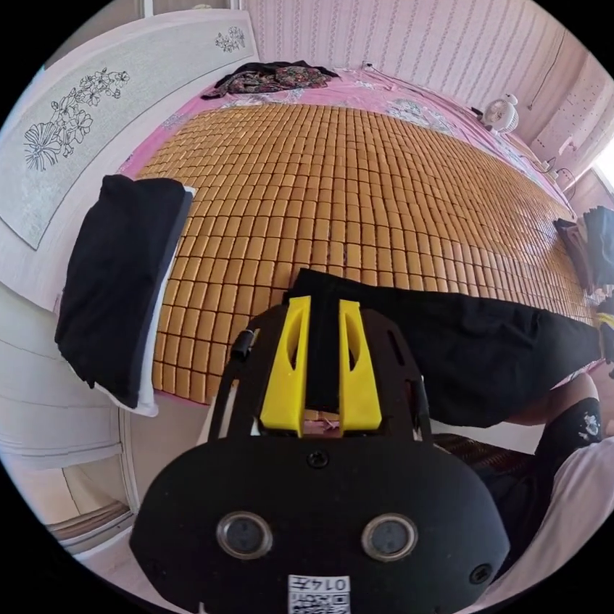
Which is closest to the camera between the spot at pixel (281, 133) and the spot at pixel (283, 264)?
(A) the spot at pixel (283, 264)
(B) the spot at pixel (281, 133)
(A)
How far from the spot at pixel (283, 264) is the spot at pixel (206, 381)?
(A) 1.9 centimetres
(B) 8.4 centimetres
(C) 17.9 centimetres
(D) 4.0 centimetres
(C)
Estimate the camera's range to the spot at pixel (206, 381).
(A) 10.8 centimetres
(B) 22.5 centimetres
(B)
Which one's further back, the spot at pixel (404, 321) or the spot at pixel (494, 233)?
(A) the spot at pixel (494, 233)
(B) the spot at pixel (404, 321)
(A)
